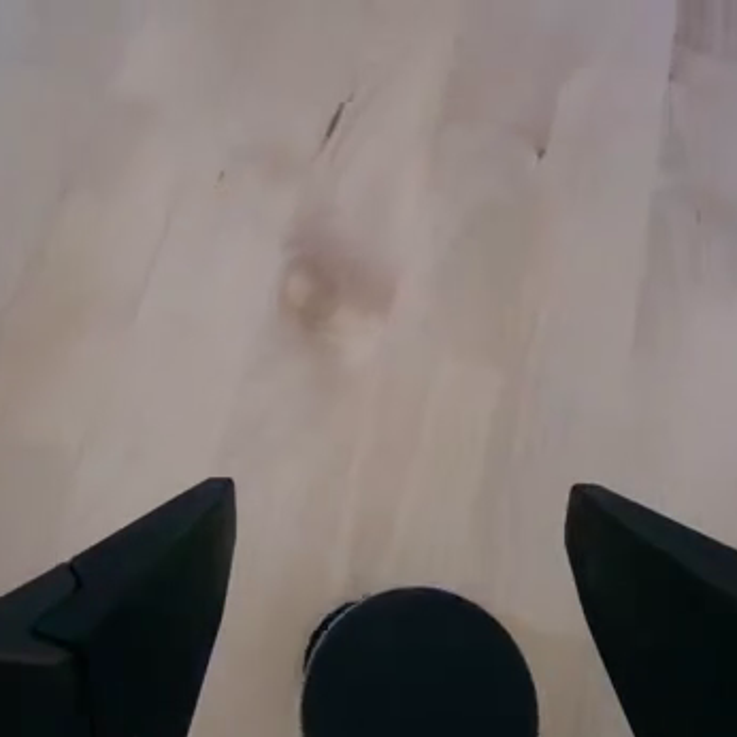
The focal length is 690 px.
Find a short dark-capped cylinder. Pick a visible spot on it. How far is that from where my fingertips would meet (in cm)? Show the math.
Where the fingertips would meet: pixel (398, 511), depth: about 11.0 cm
Short dark-capped cylinder: pixel (414, 676), depth: about 13.3 cm
Forward = object depth - fingertip depth = 13.3 - 11.0 = 2.3 cm
Right of the fingertips: about 0.5 cm
Down from the fingertips: about 3.6 cm
Distance = sqrt(forward^2 + right^2 + down^2) = sqrt(2.3^2 + 0.5^2 + 3.6^2) = 4.3 cm
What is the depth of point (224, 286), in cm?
26.5
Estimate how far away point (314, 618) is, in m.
0.230
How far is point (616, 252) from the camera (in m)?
0.277
